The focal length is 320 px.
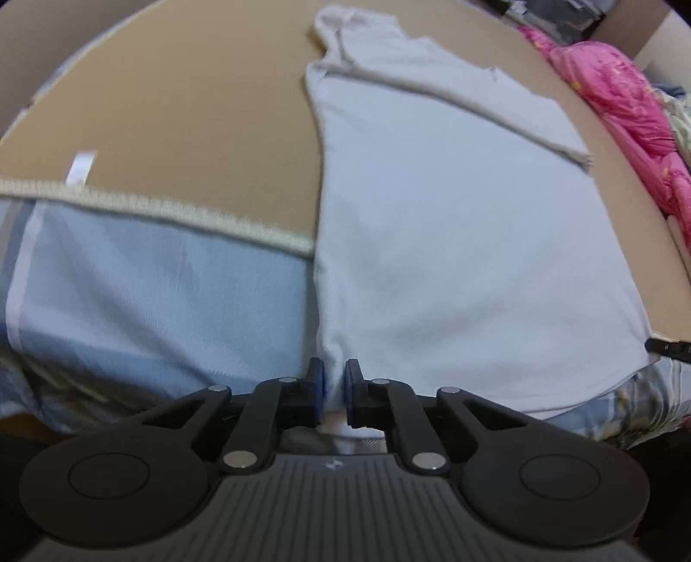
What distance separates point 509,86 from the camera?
1.471ft

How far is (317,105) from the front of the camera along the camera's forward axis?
25.8cm

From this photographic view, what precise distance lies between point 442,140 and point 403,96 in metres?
0.070

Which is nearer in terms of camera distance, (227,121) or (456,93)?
(227,121)

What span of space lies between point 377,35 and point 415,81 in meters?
0.130

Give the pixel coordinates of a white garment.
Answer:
(454, 241)

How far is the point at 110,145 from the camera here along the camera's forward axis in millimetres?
201

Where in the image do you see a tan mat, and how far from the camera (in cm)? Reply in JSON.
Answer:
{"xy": [194, 129], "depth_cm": 22.8}

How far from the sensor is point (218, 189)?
209 mm

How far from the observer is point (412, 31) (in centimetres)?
47.0

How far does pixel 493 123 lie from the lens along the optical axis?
34.7 centimetres

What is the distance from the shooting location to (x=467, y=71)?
1.355 feet

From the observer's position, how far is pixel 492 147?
12.68 inches

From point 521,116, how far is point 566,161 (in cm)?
10.8

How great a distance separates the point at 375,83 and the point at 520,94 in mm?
344

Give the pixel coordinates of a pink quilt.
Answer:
(626, 108)

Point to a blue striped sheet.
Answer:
(151, 294)

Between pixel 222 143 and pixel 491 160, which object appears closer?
pixel 222 143

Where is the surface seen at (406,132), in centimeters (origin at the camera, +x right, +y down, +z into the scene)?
(6.5, -15.1, 27.9)

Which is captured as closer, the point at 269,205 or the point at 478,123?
the point at 269,205

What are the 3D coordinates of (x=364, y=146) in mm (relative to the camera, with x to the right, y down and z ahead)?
(22, -121, 253)
